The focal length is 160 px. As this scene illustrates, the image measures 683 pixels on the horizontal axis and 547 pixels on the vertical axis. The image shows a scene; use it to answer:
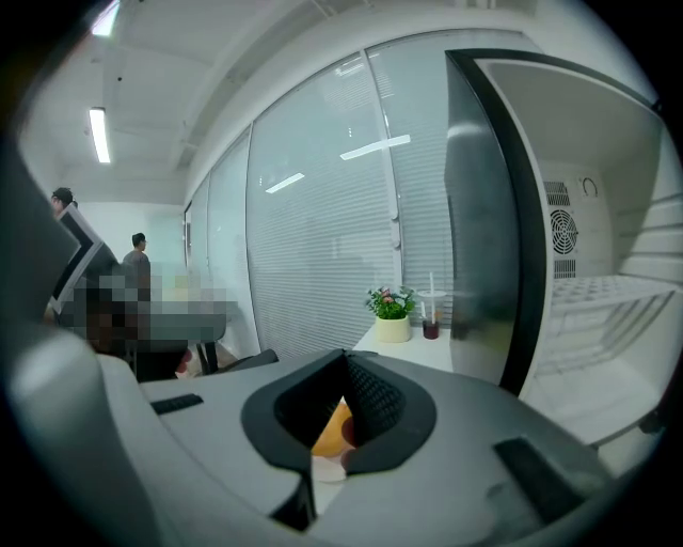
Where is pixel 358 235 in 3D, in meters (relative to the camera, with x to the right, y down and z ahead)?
(0.066, -0.149, 0.684)

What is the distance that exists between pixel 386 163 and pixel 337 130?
1.184 feet

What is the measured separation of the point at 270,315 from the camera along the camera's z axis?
1058 mm

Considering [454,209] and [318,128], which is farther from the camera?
[318,128]

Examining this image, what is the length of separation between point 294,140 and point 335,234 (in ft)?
2.306

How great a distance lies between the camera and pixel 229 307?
4.226 ft

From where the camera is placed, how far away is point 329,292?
79.0 centimetres

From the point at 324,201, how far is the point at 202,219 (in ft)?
7.226

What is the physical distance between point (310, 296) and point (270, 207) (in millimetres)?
631

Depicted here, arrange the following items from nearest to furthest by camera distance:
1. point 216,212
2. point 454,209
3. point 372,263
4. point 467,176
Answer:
point 467,176 < point 454,209 < point 372,263 < point 216,212

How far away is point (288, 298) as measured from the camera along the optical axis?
94.4 cm

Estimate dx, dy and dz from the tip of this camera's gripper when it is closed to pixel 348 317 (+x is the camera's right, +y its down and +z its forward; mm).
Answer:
(33, 176, 642)

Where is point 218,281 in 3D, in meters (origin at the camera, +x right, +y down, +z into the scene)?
(-1.402, 0.131, 1.544)

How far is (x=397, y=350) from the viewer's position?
43.1 cm

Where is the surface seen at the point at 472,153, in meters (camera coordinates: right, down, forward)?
(0.139, -0.125, 0.122)

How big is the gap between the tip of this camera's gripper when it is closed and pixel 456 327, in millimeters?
330

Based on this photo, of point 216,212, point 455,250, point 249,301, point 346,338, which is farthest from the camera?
point 216,212

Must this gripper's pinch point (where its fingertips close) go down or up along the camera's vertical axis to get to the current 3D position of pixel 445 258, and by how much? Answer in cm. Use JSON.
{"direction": "up", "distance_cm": 9.6}

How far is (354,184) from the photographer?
665mm

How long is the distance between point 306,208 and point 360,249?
14.83 inches

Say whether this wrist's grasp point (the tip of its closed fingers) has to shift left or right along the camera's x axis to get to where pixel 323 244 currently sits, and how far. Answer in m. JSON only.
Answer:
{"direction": "left", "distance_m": 0.086}

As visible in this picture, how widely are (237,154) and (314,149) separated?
108.4 centimetres

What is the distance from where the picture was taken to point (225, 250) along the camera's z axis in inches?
53.65

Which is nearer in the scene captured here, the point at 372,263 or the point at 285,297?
the point at 372,263

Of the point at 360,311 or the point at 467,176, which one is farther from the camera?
the point at 360,311

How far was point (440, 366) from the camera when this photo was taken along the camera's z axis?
327mm

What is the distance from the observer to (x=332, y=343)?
81.3cm
